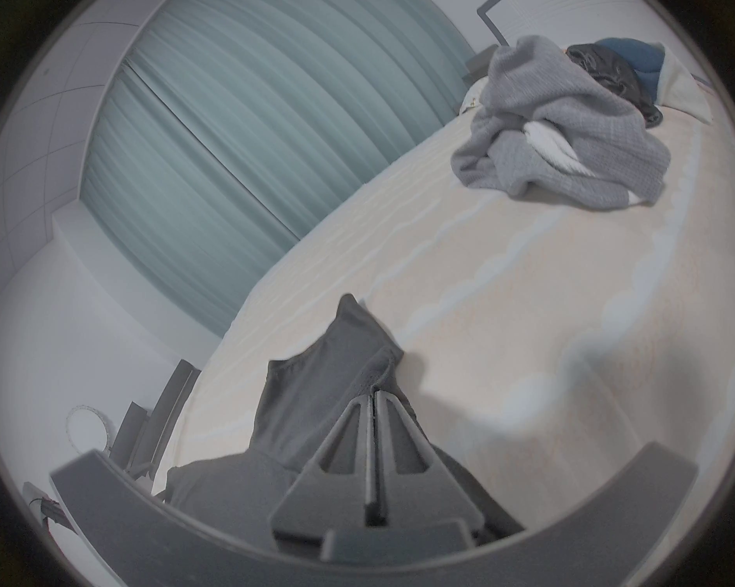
> Which one is deeper in the image, pixel (201, 259) or pixel (219, 203)?
The more distant is pixel (201, 259).
> From this vantage point, how far off is pixel (231, 311)?
That's 181.3 centimeters.
> Tell me how far into the scene pixel (524, 170) sits, measured from the camera.
It's about 11.2 centimeters away.
> What depth would a depth sensor at the camera report for pixel (371, 148)?
It's 102.1 centimeters away.
> Please verify whether the lens is less than 7 centimeters from pixel (413, 314). (Y/N)
N
> If I'm looking through this camera, how far away is pixel (201, 297)?
Roughly 169.2 centimeters from the viewpoint.
> Not the pixel distance, the real one: how far is pixel (231, 311) from pixel (219, 203)?
My estimate is 109.9 centimeters.
